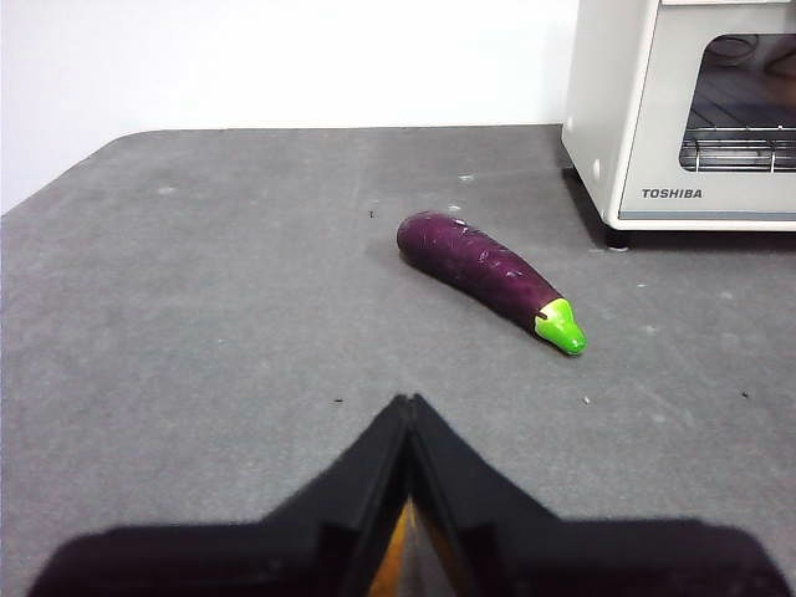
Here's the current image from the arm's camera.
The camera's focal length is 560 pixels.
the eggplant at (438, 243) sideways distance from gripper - Right by 2 cm
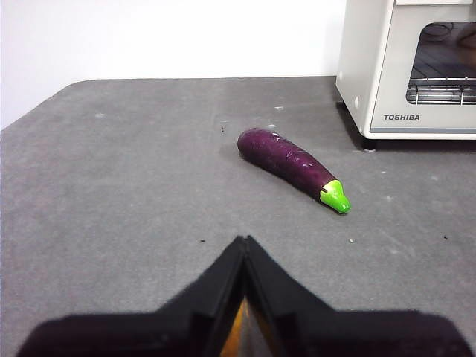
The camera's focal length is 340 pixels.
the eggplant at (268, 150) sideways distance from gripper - Right by 3 cm
